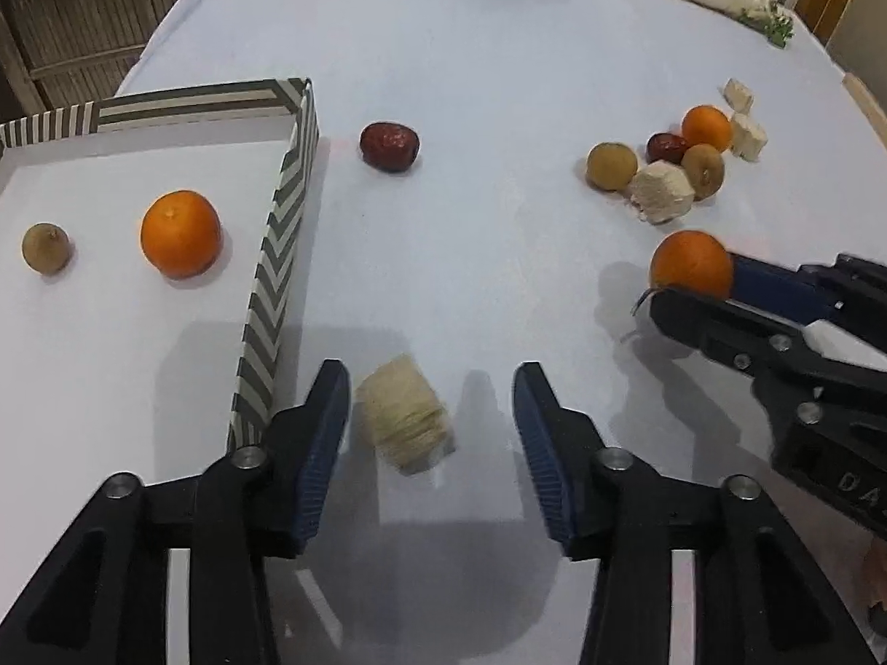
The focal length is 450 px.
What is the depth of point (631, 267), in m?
0.183
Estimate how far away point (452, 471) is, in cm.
13.4
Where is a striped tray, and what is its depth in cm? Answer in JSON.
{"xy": [274, 258], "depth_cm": 13.9}
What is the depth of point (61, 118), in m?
0.180
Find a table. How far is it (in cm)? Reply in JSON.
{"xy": [479, 33], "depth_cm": 28.4}
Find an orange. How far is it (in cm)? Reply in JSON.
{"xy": [690, 263], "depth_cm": 13.1}
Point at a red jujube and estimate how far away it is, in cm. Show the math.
Pixel: (389, 145)
Edges: (359, 141), (418, 153)
Size in pixels = √((418 − 359)² + (153 − 141)²) = 60 px
Real size ≈ 2.7 cm
Distance = focal length × real size ÷ size in pixels = 450 × 2.7 ÷ 60 = 20.2 cm
